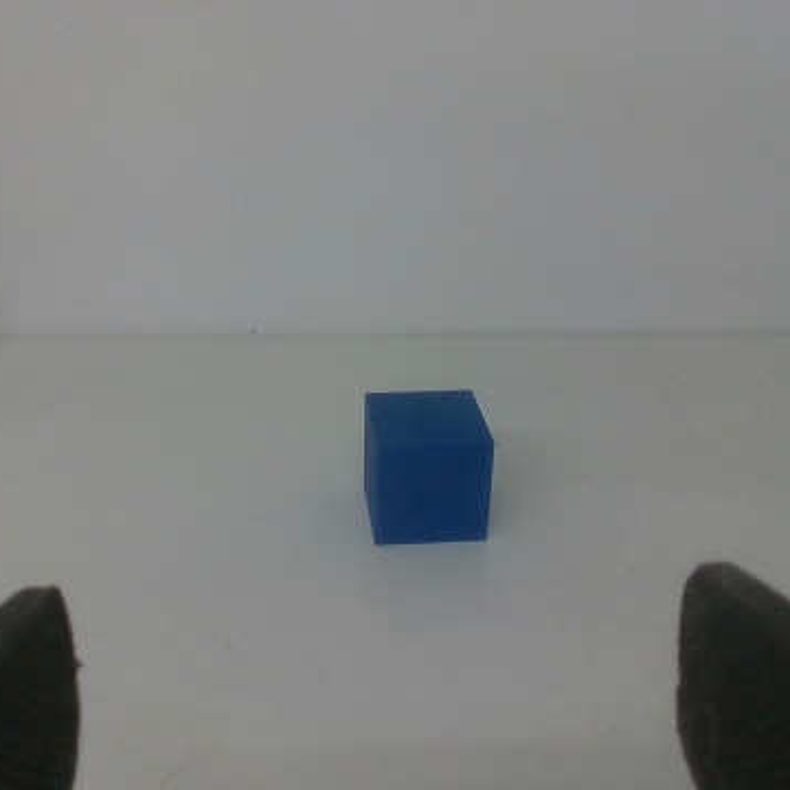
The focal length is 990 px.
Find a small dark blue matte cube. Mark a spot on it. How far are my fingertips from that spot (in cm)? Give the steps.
Where the fingertips would meet: pixel (395, 639), depth ~ 11.9 cm
Small dark blue matte cube: pixel (429, 442), depth ~ 41.1 cm
Forward = object depth - fingertip depth = 41.1 - 11.9 = 29.2 cm
Right of the fingertips ~ 2.3 cm
Down from the fingertips ~ -1.1 cm
Straight-line distance = sqrt(forward**2 + right**2 + down**2) = sqrt(29.2**2 + 2.3**2 + (-1.1)**2) = 29.3 cm
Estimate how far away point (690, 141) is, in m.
0.596
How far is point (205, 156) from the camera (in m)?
0.598
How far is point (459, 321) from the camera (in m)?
0.647
